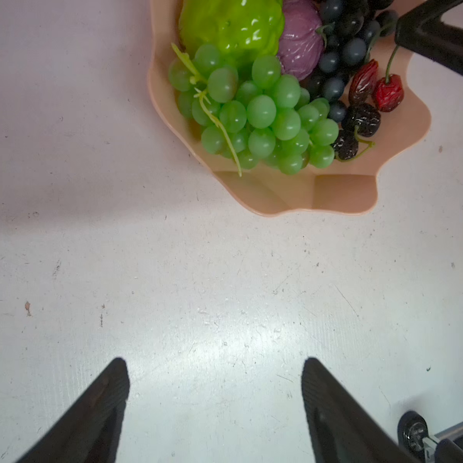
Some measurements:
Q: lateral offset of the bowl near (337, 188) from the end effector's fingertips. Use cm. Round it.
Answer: 11 to the right
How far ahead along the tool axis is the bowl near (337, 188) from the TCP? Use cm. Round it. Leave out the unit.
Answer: 16
